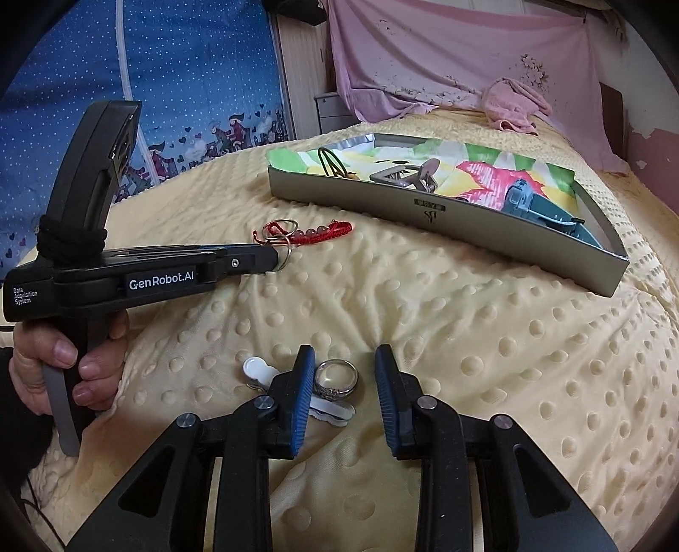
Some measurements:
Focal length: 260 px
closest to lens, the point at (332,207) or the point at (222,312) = the point at (222,312)
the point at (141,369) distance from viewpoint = 11.9 cm
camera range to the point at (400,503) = 6.0 cm
